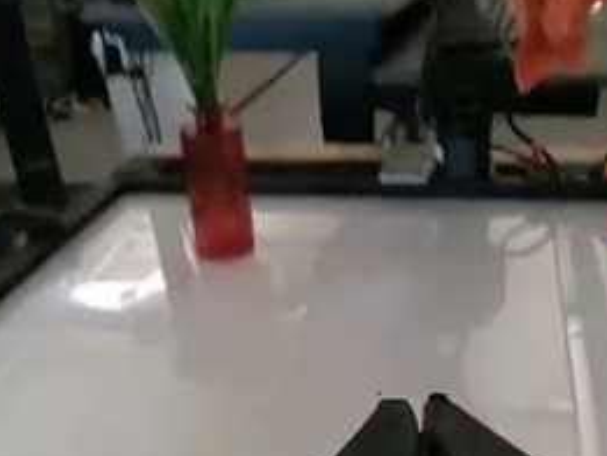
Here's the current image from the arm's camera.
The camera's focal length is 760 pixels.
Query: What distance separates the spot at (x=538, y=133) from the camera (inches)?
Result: Estimated at 39.7 in.
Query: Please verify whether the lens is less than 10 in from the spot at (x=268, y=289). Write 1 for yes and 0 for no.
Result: 0
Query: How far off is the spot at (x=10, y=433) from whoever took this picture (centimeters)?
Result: The depth is 46.0 cm.
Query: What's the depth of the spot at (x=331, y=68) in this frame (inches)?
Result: The camera is 41.5 in from the spot at (x=331, y=68).
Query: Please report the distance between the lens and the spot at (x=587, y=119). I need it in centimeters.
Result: 98.9 cm, roughly.
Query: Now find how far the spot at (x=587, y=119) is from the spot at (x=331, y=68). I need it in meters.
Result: Just about 0.349 m.
